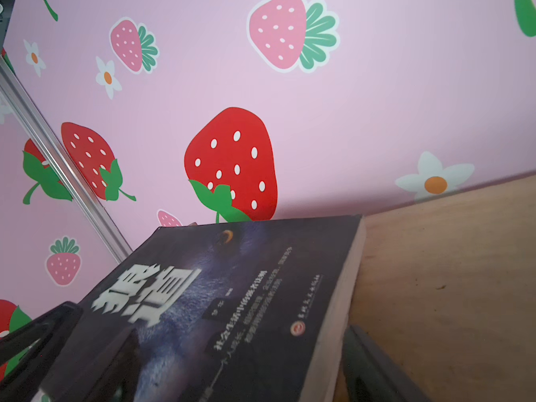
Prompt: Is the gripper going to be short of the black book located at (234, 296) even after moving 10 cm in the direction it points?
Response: No

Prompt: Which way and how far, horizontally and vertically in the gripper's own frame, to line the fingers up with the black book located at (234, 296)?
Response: Left: 0.6 cm and down: 3.9 cm

